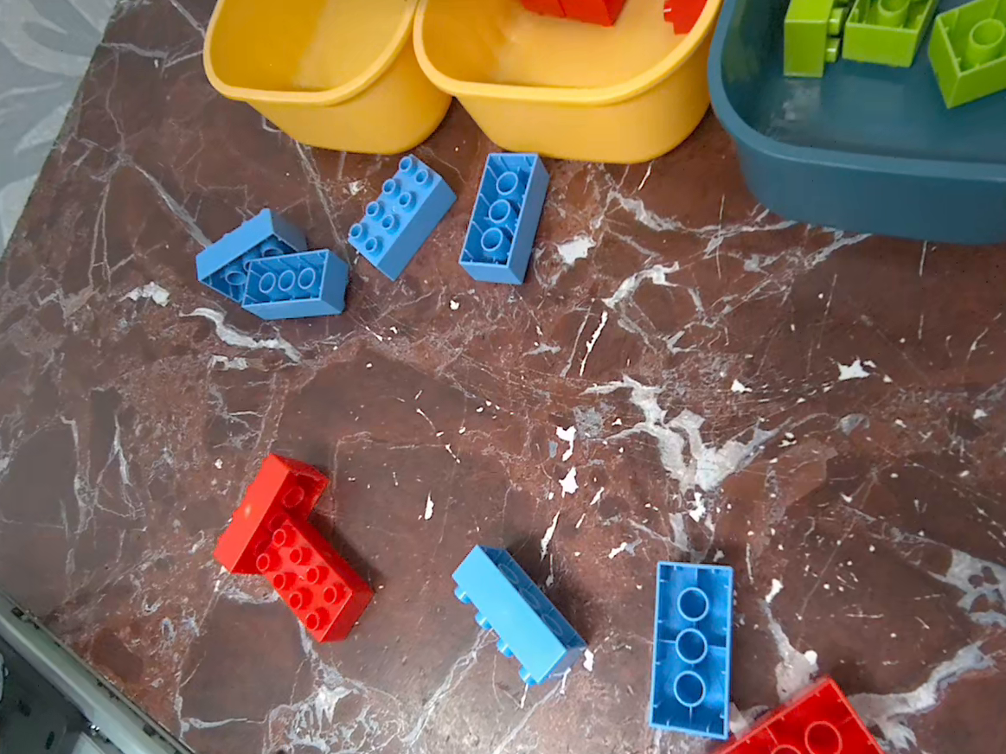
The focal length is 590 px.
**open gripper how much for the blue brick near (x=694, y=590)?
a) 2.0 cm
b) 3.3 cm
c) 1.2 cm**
b

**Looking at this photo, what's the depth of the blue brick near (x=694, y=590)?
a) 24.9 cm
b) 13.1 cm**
a

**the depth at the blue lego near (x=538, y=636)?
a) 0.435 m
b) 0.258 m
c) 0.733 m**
b

